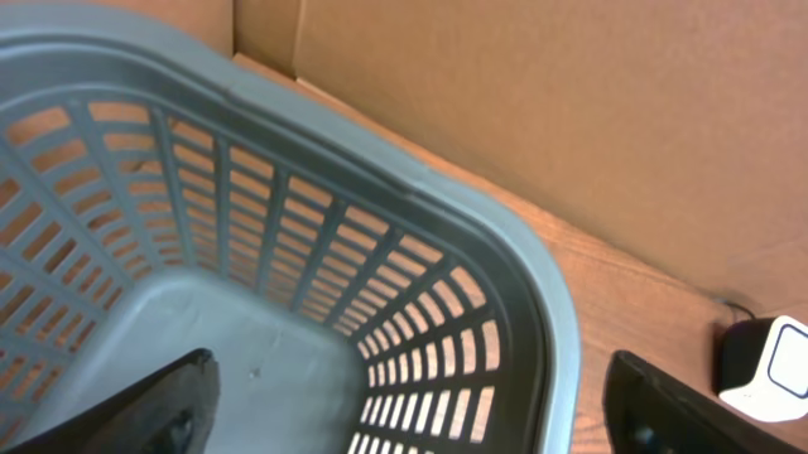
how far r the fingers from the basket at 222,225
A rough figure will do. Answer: 237 mm
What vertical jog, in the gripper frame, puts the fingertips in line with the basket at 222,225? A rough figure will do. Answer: 54 mm down
